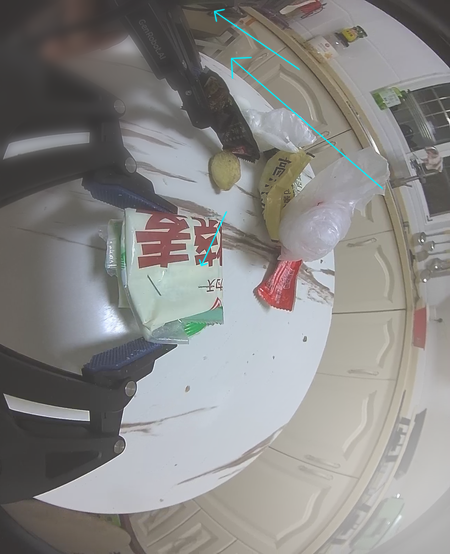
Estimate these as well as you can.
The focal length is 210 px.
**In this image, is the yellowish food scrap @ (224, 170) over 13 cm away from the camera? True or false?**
true

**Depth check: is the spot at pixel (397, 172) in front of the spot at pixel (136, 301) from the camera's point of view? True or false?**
false

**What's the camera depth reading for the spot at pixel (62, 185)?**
10.0 cm

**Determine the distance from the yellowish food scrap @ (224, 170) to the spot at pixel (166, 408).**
19.2 cm

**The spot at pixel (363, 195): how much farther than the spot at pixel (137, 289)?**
4.0 cm

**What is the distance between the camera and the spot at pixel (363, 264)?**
84.3 cm

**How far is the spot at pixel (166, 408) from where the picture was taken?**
12.5 cm

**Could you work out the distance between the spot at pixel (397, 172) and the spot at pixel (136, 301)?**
145.2 cm

